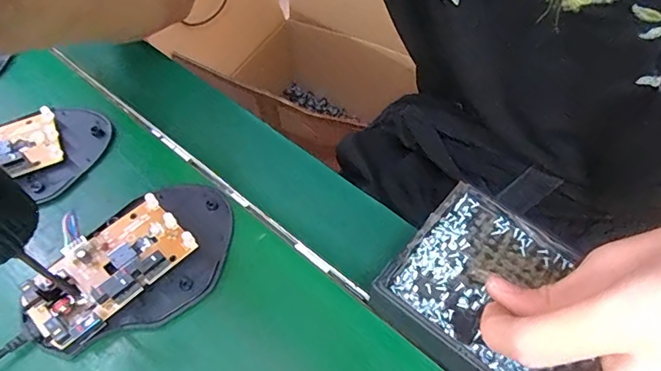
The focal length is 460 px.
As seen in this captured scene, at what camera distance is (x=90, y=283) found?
0.806ft

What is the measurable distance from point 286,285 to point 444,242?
0.295 feet

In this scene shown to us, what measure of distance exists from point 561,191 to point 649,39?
5.58 inches

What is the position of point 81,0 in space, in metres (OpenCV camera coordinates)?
(-0.123, -0.092, 0.229)

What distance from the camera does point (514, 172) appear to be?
0.362 m

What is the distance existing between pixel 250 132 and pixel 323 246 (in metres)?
0.099

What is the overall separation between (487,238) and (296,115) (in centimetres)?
52.4

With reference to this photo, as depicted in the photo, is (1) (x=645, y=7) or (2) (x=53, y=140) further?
(2) (x=53, y=140)

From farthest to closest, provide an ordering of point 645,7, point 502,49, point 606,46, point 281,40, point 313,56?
point 313,56, point 281,40, point 502,49, point 606,46, point 645,7

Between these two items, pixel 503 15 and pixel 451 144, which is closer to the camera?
pixel 503 15

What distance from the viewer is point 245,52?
101.7 centimetres

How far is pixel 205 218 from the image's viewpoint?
0.270 meters

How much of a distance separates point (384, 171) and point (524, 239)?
0.597ft

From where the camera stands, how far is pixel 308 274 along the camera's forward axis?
0.854 ft

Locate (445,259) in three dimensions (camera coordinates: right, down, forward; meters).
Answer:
(0.062, 0.040, 0.247)

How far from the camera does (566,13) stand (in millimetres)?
251

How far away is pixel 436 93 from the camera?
0.433 metres

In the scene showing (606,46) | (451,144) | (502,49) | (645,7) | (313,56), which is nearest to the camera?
(645,7)

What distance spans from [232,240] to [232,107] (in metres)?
0.111

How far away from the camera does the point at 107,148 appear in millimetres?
303

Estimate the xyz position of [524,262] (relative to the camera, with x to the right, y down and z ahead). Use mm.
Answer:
(106, 42, 251)

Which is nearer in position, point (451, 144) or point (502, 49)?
point (502, 49)

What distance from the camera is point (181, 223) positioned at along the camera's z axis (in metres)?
0.267
